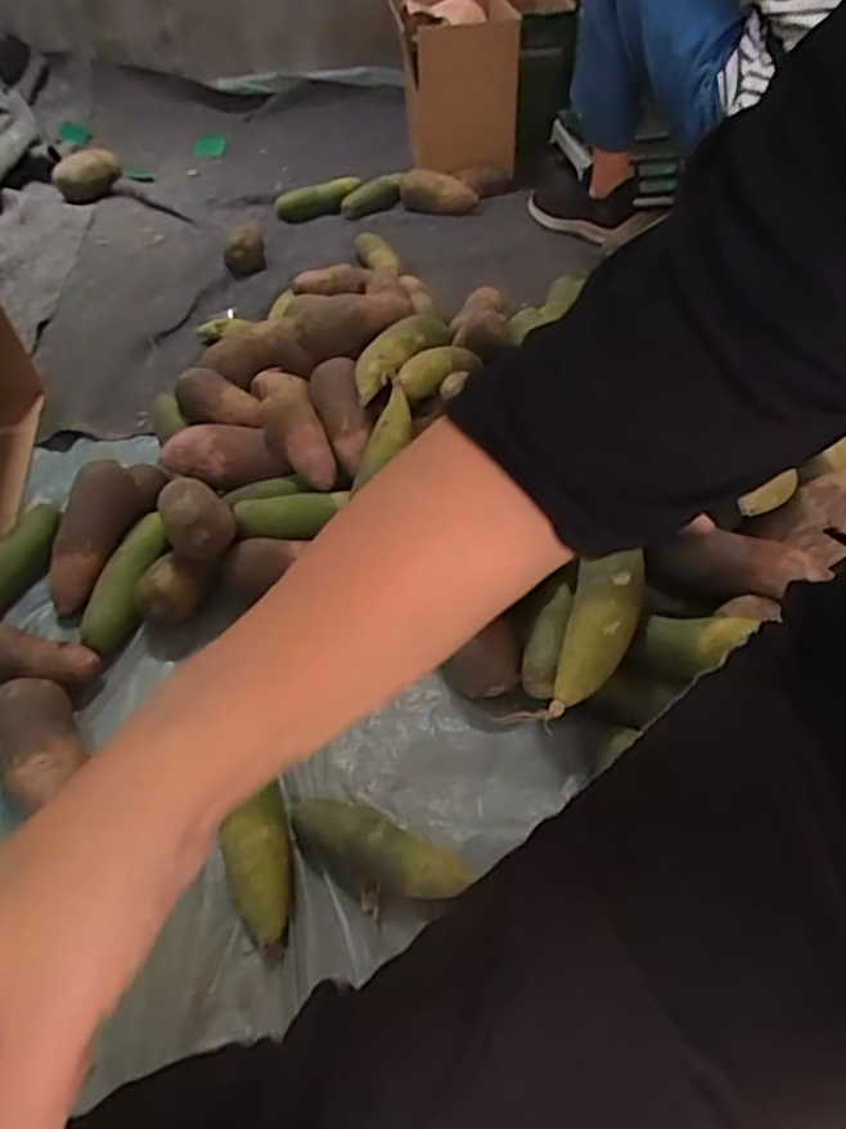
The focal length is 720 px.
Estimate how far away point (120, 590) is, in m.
0.784
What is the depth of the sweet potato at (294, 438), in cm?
89.7
